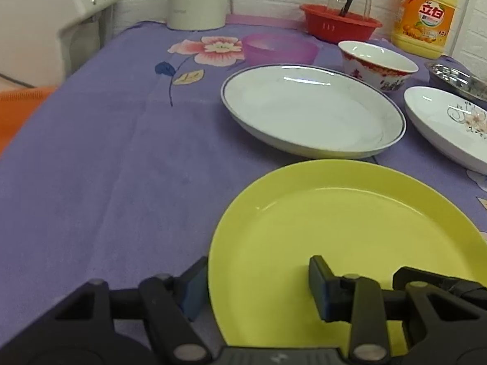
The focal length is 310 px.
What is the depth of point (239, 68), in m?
0.389
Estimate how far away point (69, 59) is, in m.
0.467
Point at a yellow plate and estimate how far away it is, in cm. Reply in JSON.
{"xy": [354, 245], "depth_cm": 17.7}
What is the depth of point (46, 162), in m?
0.201
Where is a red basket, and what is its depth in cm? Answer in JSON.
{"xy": [340, 22], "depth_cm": 53.2}
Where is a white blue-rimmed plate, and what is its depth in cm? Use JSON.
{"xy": [313, 109], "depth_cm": 30.7}
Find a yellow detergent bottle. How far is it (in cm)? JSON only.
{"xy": [426, 10], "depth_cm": 58.8}
